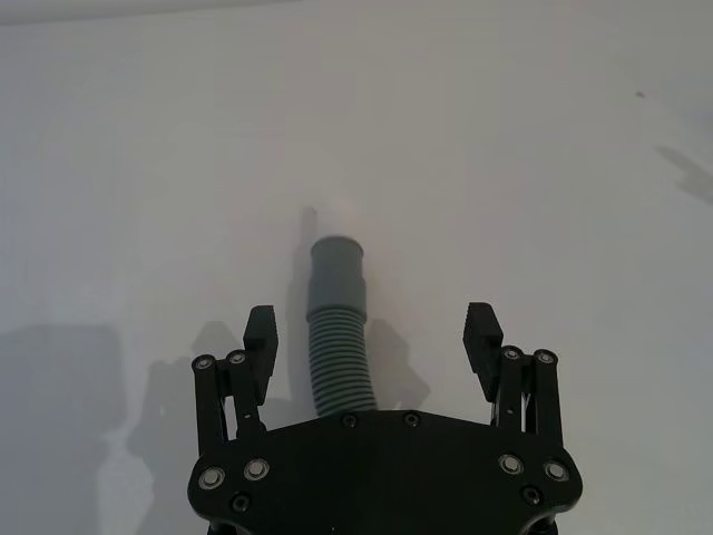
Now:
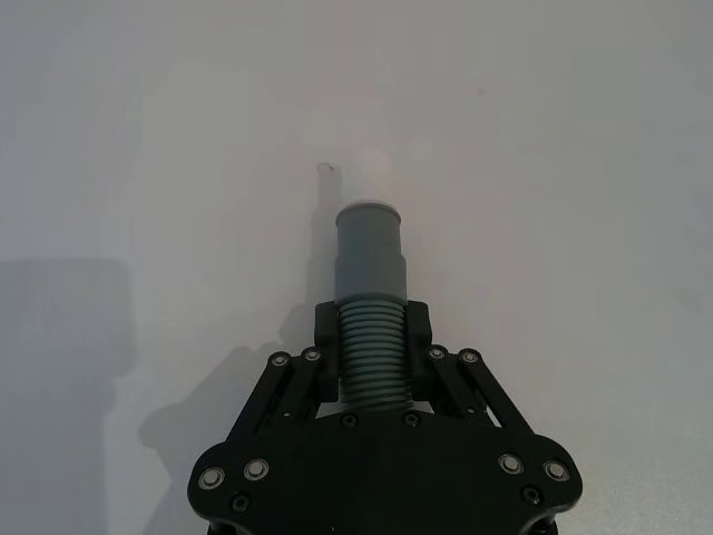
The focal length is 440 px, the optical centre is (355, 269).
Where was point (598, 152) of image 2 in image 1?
[540, 202]
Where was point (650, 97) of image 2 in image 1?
[586, 159]
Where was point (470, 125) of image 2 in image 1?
[431, 180]
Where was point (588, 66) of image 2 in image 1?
[534, 134]
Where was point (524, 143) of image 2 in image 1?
[476, 194]
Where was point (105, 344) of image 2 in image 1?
[121, 346]
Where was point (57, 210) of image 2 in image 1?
[91, 241]
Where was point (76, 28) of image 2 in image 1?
[117, 104]
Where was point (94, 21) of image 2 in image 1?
[131, 99]
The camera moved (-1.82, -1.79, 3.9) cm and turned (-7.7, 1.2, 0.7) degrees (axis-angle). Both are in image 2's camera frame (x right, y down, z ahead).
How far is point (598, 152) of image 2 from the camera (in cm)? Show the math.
Match in image 1: (540, 202)
Lens distortion: small
Corrected for the turn = (540, 202) rotated by (7.7, -1.2, -0.7) degrees = (533, 138)
Disparity in x = 533 - 598 = -65 px
Pixels from centre = 533 - 355 = 178 px
Depth = (focal length * move right - pixels from centre * move ahead) / disparity = (440 * (-1.82) - 178 * 3.9) / (-65) = (-800.8 - 694.2) / (-65) = -1495 / (-65) = 23.0 cm
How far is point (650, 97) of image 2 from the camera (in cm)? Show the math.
Match in image 1: (586, 159)
Lens distortion: small
Corrected for the turn = (586, 159) rotated by (7.7, -1.2, -0.7) degrees = (583, 92)
Disparity in x = 583 - 650 = -67 px
Pixels from centre = 583 - 355 = 228 px
Depth = (focal length * move right - pixels from centre * move ahead) / disparity = (440 * (-1.82) - 228 * 3.9) / (-67) = (-800.8 - 889.2) / (-67) = -1690 / (-67) = 25.2 cm
